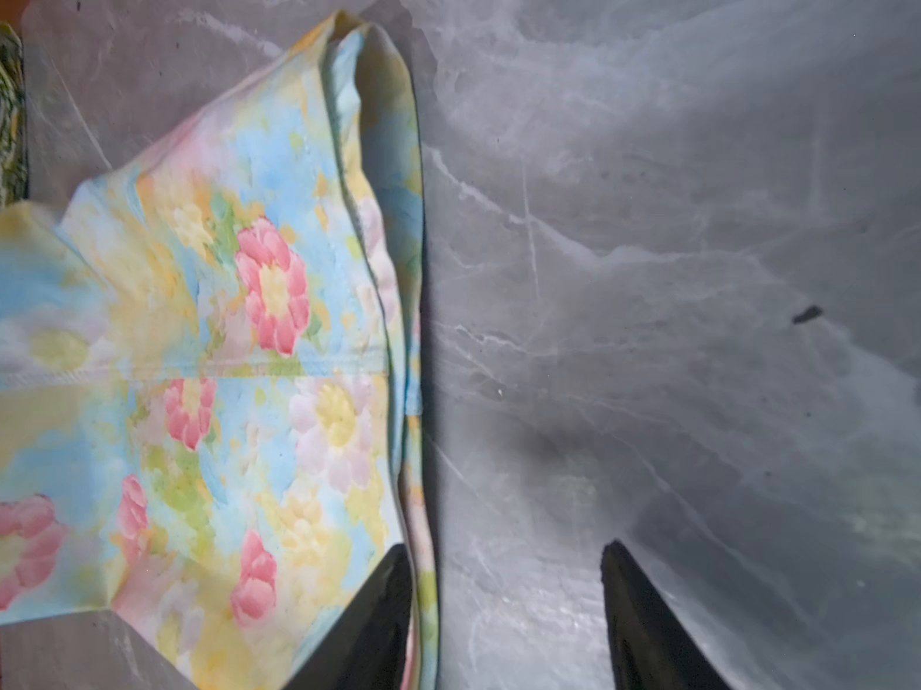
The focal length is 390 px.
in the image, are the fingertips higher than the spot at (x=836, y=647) yes
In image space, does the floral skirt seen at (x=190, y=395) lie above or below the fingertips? above
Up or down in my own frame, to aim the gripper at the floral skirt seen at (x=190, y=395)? down
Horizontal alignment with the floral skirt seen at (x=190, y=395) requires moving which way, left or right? left
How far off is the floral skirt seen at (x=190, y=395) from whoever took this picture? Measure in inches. 8.1
